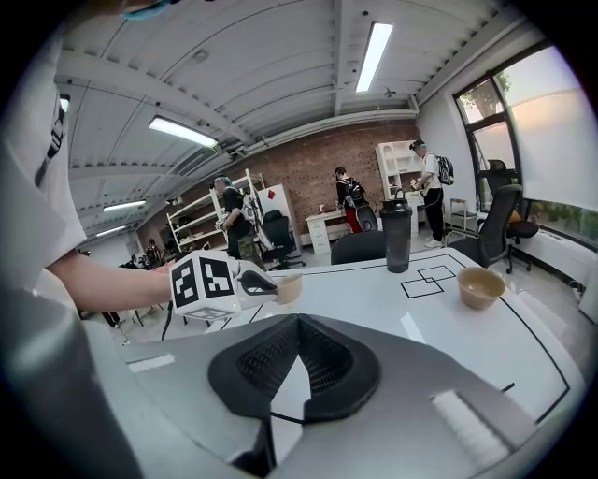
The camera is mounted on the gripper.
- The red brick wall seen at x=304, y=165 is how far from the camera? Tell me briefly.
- The z-distance from the camera to the red brick wall seen at x=304, y=165 is 9.9 feet.
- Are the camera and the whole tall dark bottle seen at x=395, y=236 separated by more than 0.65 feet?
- Yes
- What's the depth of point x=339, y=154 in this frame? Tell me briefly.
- Looking through the camera, point x=339, y=154 is about 9.2 feet away.
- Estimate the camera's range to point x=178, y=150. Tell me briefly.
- Looking through the camera, point x=178, y=150 is about 6.7 feet away.
